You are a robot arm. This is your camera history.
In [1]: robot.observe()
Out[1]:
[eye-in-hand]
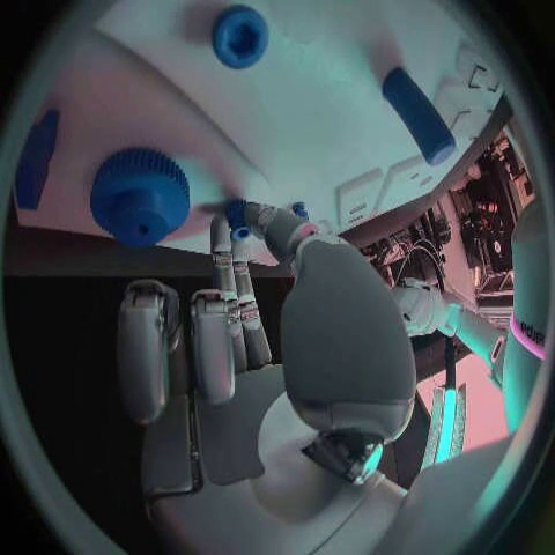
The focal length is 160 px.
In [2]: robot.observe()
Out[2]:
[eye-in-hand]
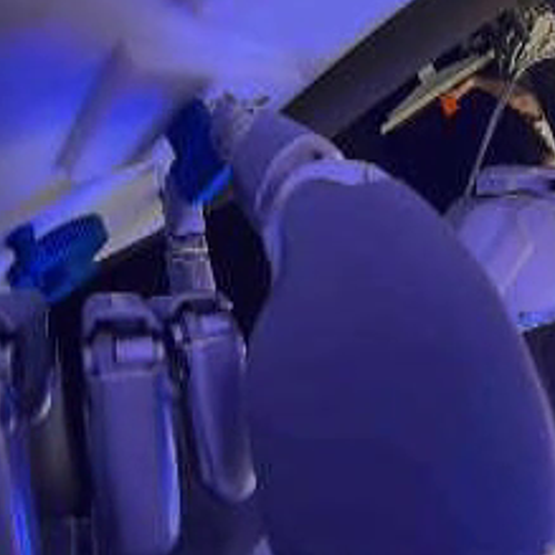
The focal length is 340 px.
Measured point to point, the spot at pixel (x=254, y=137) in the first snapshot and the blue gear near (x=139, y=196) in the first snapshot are six centimetres apart.
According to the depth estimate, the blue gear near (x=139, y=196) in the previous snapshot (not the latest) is six centimetres from the camera.
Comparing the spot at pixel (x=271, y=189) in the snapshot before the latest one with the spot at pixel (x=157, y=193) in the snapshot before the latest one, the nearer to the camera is the spot at pixel (x=157, y=193) in the snapshot before the latest one.
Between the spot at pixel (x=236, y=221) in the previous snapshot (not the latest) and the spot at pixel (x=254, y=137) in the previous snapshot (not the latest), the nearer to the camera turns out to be the spot at pixel (x=254, y=137) in the previous snapshot (not the latest).
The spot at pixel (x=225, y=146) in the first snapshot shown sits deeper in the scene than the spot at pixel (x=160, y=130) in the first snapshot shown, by two centimetres.
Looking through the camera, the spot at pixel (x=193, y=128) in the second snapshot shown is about twelve centimetres away.
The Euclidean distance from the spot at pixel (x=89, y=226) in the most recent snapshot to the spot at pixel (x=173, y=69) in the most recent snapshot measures ten centimetres.
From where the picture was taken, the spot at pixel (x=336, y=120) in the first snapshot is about seven centimetres away.
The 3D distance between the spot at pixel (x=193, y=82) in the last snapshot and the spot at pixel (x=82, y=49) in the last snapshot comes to five centimetres.
